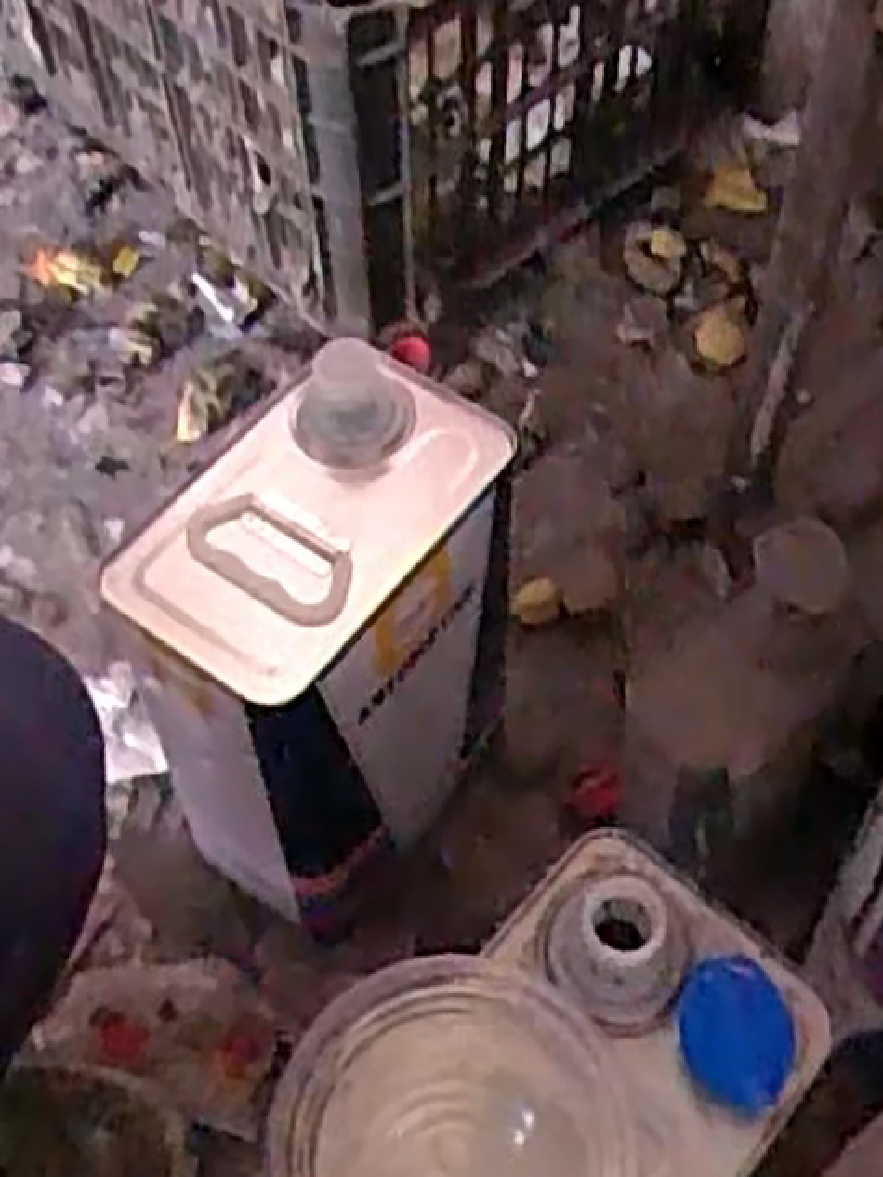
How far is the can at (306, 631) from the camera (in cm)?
67.7
